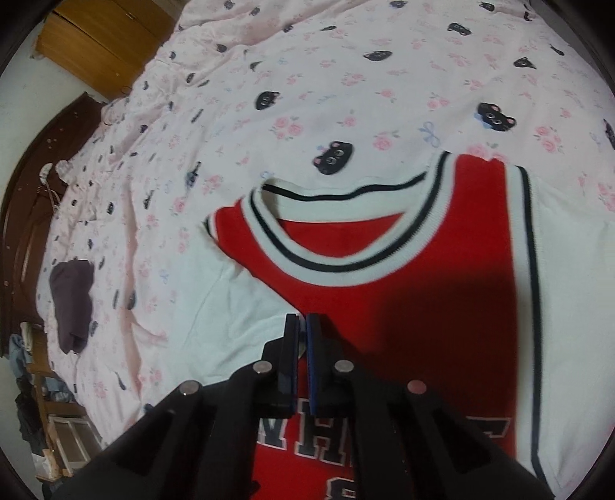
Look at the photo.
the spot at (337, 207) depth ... 14.8 centimeters
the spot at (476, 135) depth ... 11.1 centimeters
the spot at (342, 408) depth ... 6.8 centimeters
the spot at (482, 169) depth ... 9.2 centimeters
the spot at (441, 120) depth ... 12.6 centimeters
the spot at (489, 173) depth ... 8.9 centimeters
